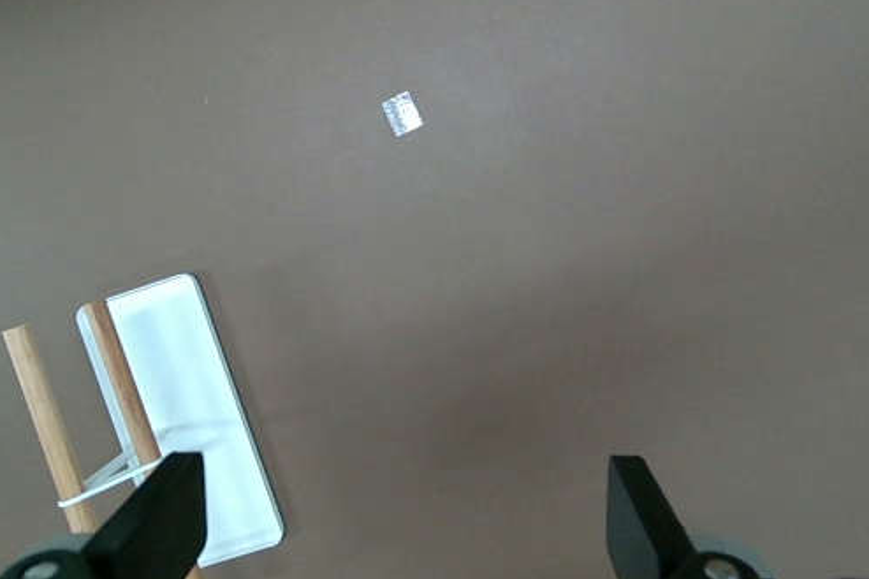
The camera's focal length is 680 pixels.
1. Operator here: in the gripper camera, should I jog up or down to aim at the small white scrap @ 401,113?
Move the hand up.
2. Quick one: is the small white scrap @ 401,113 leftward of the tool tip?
Yes
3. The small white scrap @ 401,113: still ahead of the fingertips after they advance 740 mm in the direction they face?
No
